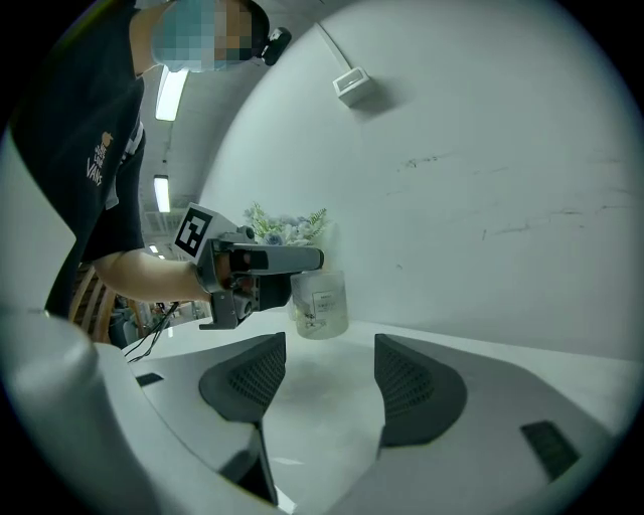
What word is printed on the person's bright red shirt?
The shirt is black rather than bright red, and the word on it is "VANS".

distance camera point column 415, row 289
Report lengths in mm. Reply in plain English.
About 273mm from the camera.

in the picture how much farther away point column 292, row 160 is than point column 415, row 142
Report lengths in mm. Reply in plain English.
Just about 236mm.

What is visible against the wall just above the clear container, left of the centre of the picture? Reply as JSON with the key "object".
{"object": "flowers"}

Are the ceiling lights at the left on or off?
The ceiling lights are on.

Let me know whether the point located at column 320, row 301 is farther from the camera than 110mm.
Yes

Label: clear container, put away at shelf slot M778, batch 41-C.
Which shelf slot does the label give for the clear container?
The label gives shelf slot M778.

